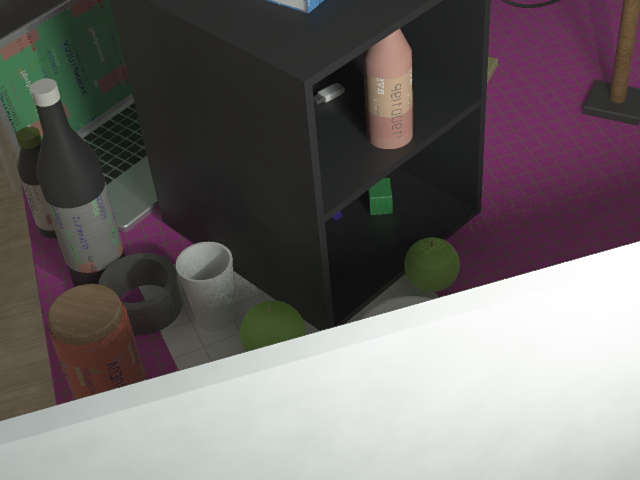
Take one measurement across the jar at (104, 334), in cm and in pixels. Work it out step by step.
Physical span ≈ 8.4 cm
Endpoints: (55, 349), (131, 327)
Span in pixels = √((131 - 55)² + (349 - 327)²) = 79 px
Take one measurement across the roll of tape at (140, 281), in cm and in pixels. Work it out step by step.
Physical span ≈ 10.7 cm
Endpoints: (123, 257), (170, 323)
Span in pixels = √((170 - 123)² + (323 - 257)²) = 81 px
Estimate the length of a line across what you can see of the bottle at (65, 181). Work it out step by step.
Physical span ≈ 7.3 cm
Endpoints: (42, 190), (101, 170)
Span in pixels = √((101 - 42)² + (190 - 170)²) = 62 px
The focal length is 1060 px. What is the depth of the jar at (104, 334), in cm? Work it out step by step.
Depth = focal length × physical span / span in pixels = 1060 × 8.4 / 79 = 112.7 cm
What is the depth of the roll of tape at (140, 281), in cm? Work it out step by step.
Depth = focal length × physical span / span in pixels = 1060 × 10.7 / 81 = 140.0 cm
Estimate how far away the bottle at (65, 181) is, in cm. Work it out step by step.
Depth = focal length × physical span / span in pixels = 1060 × 7.3 / 62 = 124.8 cm
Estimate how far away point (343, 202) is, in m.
1.175
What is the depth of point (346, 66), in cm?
136.1
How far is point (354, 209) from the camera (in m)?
1.435
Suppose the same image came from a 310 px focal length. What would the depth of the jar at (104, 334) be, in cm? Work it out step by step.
Depth = focal length × physical span / span in pixels = 310 × 8.4 / 79 = 33.0 cm
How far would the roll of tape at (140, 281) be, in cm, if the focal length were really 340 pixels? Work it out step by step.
Depth = focal length × physical span / span in pixels = 340 × 10.7 / 81 = 44.9 cm
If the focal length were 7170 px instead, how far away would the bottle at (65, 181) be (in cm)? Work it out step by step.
Depth = focal length × physical span / span in pixels = 7170 × 7.3 / 62 = 844.2 cm
